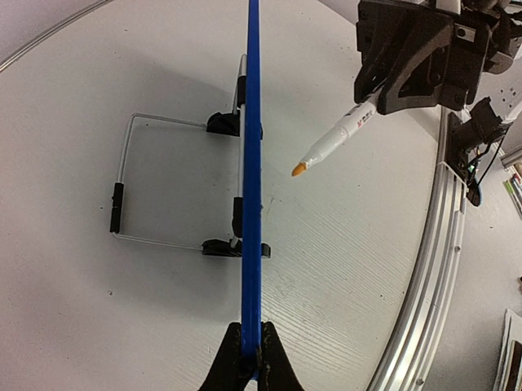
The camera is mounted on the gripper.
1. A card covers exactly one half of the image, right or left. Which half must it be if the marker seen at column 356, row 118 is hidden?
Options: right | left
right
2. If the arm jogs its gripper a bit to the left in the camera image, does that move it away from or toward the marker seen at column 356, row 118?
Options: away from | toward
away from
